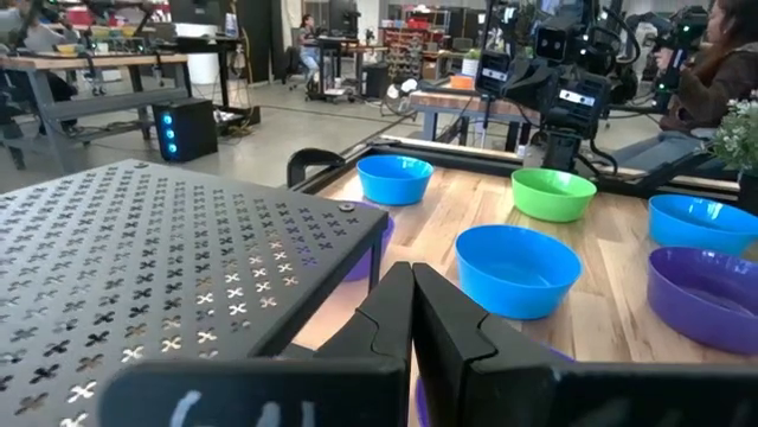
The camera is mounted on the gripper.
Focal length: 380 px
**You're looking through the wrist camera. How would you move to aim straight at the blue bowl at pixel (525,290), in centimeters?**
11.3 centimetres to the right / 11.6 centimetres down

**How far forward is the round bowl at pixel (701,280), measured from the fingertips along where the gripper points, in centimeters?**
about 26.2 centimetres

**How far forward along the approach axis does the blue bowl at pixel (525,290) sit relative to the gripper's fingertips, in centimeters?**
about 19.3 centimetres

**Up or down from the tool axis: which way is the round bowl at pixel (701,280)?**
down

